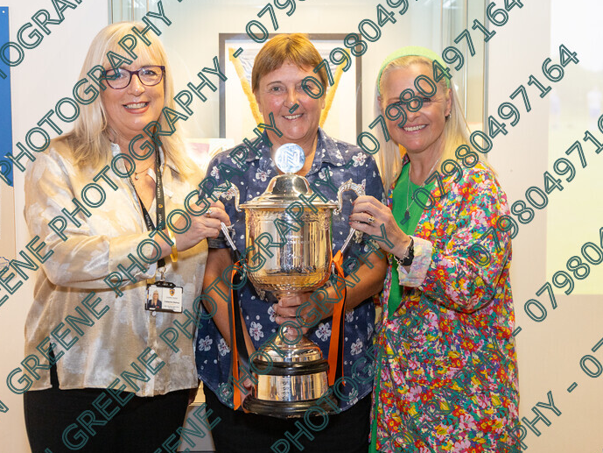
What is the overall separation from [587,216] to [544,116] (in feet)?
1.65

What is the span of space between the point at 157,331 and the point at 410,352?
2.54ft

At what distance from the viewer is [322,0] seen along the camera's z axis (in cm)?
254

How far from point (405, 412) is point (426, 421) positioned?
69mm

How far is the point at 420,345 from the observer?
71.4 inches

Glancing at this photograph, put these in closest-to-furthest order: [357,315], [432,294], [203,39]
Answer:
1. [432,294]
2. [357,315]
3. [203,39]

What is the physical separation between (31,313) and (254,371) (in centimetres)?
71

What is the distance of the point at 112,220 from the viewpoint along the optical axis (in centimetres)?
179

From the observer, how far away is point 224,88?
2.53 metres

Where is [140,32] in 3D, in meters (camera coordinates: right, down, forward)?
(-0.48, -0.58, 1.80)

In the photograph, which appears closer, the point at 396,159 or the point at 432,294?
the point at 432,294

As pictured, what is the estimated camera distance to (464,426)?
5.83ft

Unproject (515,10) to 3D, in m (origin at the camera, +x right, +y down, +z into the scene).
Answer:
(0.93, -0.93, 2.60)

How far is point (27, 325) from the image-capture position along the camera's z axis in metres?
1.86

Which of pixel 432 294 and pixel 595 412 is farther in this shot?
pixel 595 412

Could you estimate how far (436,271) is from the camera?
65.2 inches

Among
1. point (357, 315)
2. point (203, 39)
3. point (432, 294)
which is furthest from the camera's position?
point (203, 39)

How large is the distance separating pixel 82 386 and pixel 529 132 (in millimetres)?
2060

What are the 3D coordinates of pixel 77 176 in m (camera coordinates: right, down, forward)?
(-0.66, -0.15, 1.77)

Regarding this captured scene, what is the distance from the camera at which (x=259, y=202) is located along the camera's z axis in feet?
5.42

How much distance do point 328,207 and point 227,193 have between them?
0.41 meters

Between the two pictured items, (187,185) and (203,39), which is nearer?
(187,185)

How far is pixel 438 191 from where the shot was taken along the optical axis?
1807 millimetres
